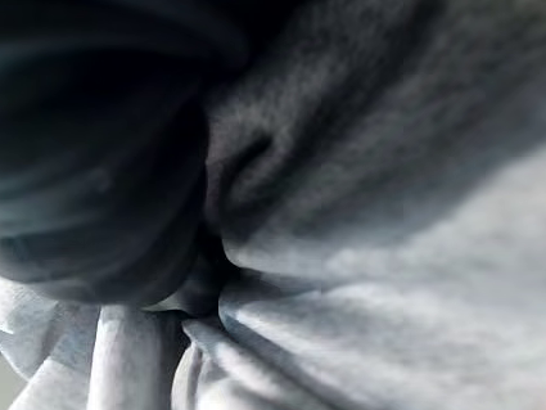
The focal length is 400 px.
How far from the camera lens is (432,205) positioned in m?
0.072

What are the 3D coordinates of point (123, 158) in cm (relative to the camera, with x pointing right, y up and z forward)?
(-2.3, 0.7, 6.0)

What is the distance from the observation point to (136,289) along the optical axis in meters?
0.072

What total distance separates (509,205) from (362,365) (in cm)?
3.7

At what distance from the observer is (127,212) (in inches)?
2.55

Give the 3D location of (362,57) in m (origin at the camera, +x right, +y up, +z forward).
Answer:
(0.015, 0.024, 0.073)

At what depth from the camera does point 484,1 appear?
6.9 centimetres

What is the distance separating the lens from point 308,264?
80mm

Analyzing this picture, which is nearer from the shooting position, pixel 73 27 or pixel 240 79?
pixel 73 27

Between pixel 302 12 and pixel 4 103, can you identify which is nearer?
pixel 4 103

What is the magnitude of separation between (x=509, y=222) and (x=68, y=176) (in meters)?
0.067

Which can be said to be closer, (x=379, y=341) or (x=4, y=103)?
(x=4, y=103)

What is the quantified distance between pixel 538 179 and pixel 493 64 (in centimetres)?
1.9

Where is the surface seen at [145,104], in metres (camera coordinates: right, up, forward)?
(-0.019, 0.015, 0.060)

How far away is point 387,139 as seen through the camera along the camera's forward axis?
2.94 inches

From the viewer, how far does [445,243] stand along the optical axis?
0.235ft

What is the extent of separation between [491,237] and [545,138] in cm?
1.6

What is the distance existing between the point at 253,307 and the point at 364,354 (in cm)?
2.2

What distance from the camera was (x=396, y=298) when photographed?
0.249 feet

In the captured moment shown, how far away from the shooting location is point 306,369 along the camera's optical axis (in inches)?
3.12

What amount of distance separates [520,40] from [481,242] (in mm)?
31
